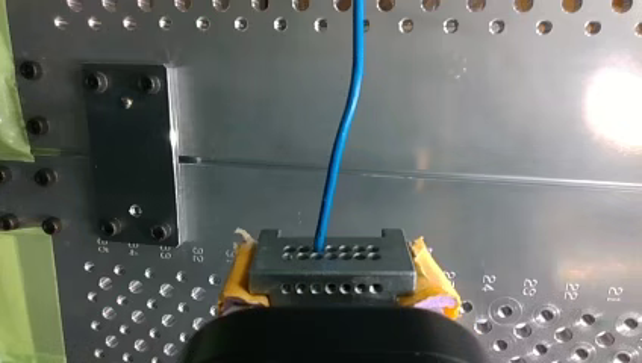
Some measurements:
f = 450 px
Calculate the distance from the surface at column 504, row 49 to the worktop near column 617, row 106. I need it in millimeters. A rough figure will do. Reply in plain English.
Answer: 56 millimeters
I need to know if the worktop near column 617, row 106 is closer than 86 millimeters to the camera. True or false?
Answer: False.
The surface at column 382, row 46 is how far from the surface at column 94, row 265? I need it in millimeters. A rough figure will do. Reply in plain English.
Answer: My estimate is 210 millimeters.
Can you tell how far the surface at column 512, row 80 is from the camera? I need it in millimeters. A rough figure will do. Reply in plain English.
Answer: Roughly 210 millimeters from the viewpoint.
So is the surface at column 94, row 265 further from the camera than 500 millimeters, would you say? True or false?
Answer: False.
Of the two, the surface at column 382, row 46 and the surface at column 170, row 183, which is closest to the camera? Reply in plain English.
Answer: Closer: the surface at column 382, row 46
